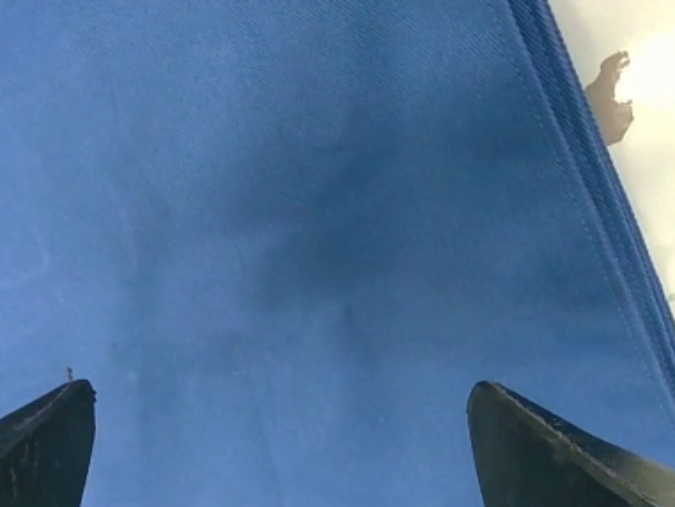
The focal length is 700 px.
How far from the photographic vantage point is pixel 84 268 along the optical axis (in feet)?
0.629

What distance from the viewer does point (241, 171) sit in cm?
17.1

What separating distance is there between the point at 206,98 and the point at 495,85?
65 mm

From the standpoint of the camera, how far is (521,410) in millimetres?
122

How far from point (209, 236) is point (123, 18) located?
5.5 cm

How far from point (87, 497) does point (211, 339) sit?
9.2cm

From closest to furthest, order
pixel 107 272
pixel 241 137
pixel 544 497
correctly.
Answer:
pixel 544 497, pixel 241 137, pixel 107 272

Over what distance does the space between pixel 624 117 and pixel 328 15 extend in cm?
6.7

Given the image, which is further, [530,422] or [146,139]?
[146,139]

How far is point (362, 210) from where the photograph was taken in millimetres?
171

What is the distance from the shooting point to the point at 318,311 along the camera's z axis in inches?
7.31

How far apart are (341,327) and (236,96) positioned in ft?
0.214

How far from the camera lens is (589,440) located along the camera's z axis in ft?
0.352

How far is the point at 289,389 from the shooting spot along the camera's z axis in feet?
0.653

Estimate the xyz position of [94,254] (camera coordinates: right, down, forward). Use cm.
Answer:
(-6.7, 0.0, 18.9)

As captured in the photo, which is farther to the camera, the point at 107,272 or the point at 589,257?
the point at 107,272

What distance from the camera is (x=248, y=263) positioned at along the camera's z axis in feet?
0.598

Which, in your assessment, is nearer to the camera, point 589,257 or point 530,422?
point 530,422

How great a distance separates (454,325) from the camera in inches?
7.13

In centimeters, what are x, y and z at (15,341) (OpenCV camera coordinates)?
(-10.0, 2.7, 20.8)

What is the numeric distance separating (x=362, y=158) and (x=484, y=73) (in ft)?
0.106

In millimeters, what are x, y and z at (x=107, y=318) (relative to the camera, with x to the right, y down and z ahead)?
(-67, 19, 198)

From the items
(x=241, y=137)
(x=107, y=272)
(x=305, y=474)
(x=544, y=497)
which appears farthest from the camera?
(x=305, y=474)
